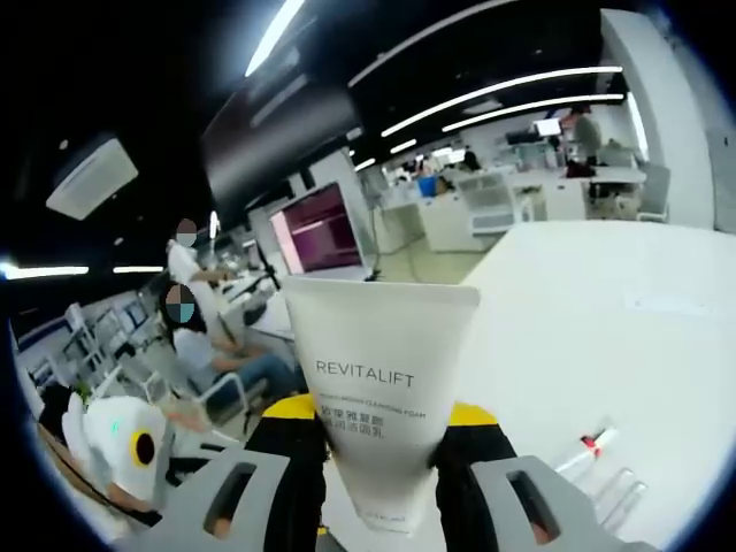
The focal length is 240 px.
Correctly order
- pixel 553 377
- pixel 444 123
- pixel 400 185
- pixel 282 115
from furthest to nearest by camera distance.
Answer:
1. pixel 444 123
2. pixel 400 185
3. pixel 282 115
4. pixel 553 377

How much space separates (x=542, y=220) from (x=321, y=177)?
11.087ft

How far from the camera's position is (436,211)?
8.812 ft

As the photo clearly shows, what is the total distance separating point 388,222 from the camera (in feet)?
11.659

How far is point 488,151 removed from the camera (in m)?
4.110

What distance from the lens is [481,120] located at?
3.788m

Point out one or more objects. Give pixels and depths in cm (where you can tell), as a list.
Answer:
- white plastic squeeze tube (380,391): 6.4 cm
- round white table (621,322)

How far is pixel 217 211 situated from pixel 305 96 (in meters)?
0.536

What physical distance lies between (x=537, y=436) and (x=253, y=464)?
327 millimetres

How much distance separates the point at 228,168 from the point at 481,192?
68.96 inches

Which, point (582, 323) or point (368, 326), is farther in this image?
point (582, 323)

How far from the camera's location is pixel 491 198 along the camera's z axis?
1.706 m

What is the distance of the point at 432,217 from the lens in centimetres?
277.3

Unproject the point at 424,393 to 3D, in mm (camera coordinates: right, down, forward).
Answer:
(11, 30, 63)

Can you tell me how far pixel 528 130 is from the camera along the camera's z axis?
344.8cm

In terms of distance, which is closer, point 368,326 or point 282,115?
point 368,326

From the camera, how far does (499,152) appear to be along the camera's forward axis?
157.47 inches

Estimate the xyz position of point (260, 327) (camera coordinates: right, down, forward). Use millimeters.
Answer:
(-321, 101, 570)
